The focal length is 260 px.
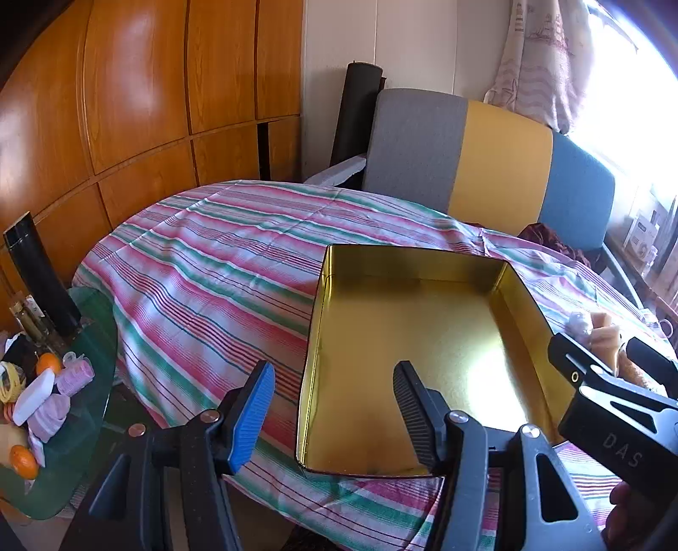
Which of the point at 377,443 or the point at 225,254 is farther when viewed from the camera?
the point at 225,254

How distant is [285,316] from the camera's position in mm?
315

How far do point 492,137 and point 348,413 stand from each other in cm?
105.0

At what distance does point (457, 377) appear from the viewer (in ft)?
0.829

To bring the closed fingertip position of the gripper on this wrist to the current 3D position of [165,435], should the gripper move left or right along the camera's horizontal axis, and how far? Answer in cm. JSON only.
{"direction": "left", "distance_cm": 5.6}

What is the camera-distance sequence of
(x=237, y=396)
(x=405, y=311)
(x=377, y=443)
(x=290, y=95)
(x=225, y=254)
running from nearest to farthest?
(x=237, y=396)
(x=377, y=443)
(x=405, y=311)
(x=225, y=254)
(x=290, y=95)

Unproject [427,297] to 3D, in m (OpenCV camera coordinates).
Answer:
(0.130, 0.001, 0.343)

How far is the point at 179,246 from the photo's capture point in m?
0.422

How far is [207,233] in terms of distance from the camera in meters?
0.469

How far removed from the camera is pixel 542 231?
587mm

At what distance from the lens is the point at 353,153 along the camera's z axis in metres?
1.057

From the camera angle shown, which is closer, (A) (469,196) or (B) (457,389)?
(B) (457,389)

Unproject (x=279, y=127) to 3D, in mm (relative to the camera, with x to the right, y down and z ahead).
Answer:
(-267, -842, 1088)

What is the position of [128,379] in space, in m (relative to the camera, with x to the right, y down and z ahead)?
(-0.251, 0.102, 0.235)

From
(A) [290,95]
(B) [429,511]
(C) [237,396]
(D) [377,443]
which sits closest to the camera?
(C) [237,396]

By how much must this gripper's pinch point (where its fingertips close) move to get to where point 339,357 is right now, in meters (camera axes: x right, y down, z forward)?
(0.007, 0.030, 0.142)

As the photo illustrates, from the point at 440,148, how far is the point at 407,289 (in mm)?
804

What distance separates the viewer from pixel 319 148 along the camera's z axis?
131.3cm

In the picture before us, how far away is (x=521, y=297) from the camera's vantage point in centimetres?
28.9

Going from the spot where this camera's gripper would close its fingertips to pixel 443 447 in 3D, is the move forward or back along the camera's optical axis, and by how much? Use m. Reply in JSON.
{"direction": "back", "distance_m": 0.067}

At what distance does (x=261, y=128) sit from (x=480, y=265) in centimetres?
113.4

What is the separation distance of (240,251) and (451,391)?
1.234 ft

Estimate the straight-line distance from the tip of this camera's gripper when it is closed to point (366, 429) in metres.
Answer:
0.124

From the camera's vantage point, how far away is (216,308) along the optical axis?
1.036ft

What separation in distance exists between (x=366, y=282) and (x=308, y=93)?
4.448ft

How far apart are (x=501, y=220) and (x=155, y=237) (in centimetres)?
113.0

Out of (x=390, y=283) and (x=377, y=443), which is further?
(x=390, y=283)
